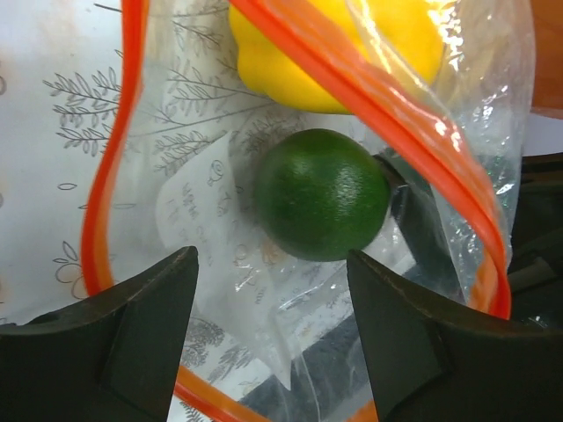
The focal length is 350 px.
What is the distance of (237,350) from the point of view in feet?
0.755

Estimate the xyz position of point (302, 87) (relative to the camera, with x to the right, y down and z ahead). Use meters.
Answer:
(0.011, -0.049, 0.133)

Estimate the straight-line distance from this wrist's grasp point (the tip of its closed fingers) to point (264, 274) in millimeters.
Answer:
79

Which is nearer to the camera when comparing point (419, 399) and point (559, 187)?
point (419, 399)

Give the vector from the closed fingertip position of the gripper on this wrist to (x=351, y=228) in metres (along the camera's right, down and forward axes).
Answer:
(0.038, -0.011, 0.014)

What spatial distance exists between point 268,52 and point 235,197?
0.264 ft

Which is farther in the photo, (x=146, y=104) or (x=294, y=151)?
(x=294, y=151)

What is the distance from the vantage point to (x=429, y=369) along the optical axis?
72 mm

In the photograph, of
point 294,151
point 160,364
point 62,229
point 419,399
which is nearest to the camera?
point 419,399

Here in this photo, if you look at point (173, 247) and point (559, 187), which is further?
point (173, 247)

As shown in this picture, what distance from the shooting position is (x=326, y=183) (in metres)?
0.157

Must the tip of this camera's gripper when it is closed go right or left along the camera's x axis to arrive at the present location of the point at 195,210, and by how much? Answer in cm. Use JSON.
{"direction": "left", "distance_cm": 3.8}

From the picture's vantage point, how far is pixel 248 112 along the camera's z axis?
177 mm

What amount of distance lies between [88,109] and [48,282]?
0.071 m

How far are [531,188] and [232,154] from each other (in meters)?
0.136

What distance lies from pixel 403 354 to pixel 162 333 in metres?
0.069

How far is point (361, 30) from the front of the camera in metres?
0.127

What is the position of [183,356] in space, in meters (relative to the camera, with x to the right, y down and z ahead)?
(-0.053, 0.083, 0.199)

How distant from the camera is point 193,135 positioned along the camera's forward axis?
16.0 centimetres

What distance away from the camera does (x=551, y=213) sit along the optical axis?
0.461 ft

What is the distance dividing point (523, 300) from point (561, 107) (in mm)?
151

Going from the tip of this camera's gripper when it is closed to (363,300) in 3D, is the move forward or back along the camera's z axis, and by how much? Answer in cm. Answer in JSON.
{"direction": "back", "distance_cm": 2.5}

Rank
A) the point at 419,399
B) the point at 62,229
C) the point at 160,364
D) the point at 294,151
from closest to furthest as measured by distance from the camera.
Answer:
the point at 419,399, the point at 160,364, the point at 62,229, the point at 294,151

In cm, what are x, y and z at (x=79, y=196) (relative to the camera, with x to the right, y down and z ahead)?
(-7.7, -0.7, 13.6)

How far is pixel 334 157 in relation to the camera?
16.1cm

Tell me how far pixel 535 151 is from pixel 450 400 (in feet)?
1.952

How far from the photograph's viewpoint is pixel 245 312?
0.224m
